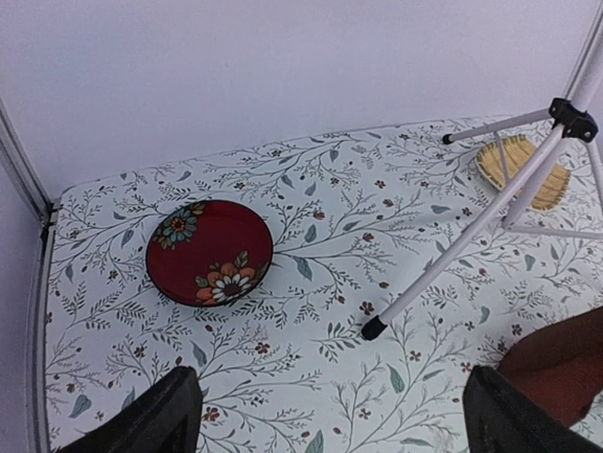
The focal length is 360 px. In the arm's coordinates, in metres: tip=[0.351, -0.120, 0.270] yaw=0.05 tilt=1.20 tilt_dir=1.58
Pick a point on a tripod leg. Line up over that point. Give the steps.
Tripod leg: pixel (379, 322)
Spot straight below the gripper: (301, 452)
Offset right in the picture: about 0.077 m
Offset up in the picture: about 0.134 m
Picture right, in the arm's axes = (cos(yaw), sin(yaw)) = (cos(0.05), sin(0.05)) = (0.999, 0.050)
Picture up, in the arm's axes = (-sin(yaw), cos(yaw)) = (-0.050, 0.999)
Move = offset right * picture right + offset up * picture up = 0.077 * (0.999, 0.050) + 0.134 * (-0.050, 0.999) = (0.070, 0.138) m
New position = tip + move = (0.351, -0.120) + (0.070, 0.138) = (0.421, 0.018) m
Length of the move = sqrt(0.070^2 + 0.138^2) = 0.155 m
Lined up already (within 0.02 m)? 0.155 >= 0.02, so no
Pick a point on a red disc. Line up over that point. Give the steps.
Red disc: pixel (210, 251)
Spot straight below the gripper: (301, 452)
Offset right in the picture: about -0.124 m
Offset up in the picture: about 0.224 m
Picture right, in the arm's axes = (cos(yaw), sin(yaw)) = (cos(0.05), sin(0.05)) = (0.999, 0.050)
Picture up, in the arm's axes = (-sin(yaw), cos(yaw)) = (-0.050, 0.999)
Move = offset right * picture right + offset up * picture up = -0.124 * (0.999, 0.050) + 0.224 * (-0.050, 0.999) = (-0.135, 0.218) m
New position = tip + move = (0.351, -0.120) + (-0.135, 0.218) = (0.216, 0.098) m
Length of the move = sqrt((-0.135)^2 + 0.218^2) = 0.256 m
Lined up already (within 0.02 m)? 0.256 >= 0.02, so no
